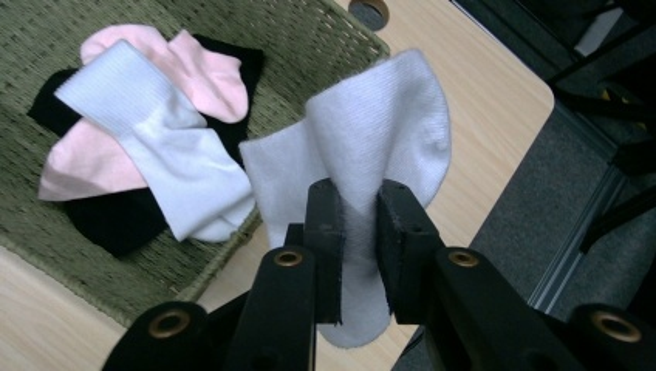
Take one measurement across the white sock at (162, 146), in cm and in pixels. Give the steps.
Actual span ≈ 7.1 cm
Edge pixels: (137, 168), (199, 116)
Apparent span = √((199 - 137)² + (168 - 116)²) = 81 px
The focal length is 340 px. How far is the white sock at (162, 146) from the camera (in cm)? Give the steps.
Depth = focal length · actual span / apparent span = 340 · 7.1 / 81 = 29.8 cm
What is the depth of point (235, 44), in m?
0.35
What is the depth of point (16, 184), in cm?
28.4
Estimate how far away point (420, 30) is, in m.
0.40
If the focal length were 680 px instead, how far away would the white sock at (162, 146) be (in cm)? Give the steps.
Depth = focal length · actual span / apparent span = 680 · 7.1 / 81 = 59.6 cm
